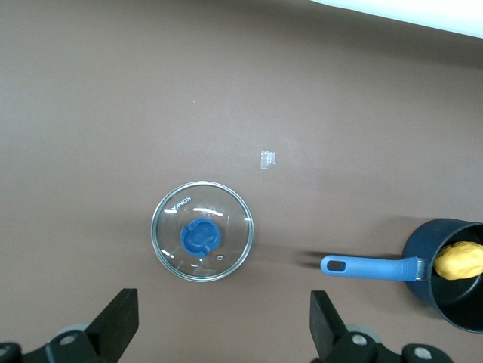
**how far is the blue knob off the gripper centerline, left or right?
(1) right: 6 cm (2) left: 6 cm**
2

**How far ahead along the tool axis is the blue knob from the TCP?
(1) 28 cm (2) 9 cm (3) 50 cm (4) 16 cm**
1

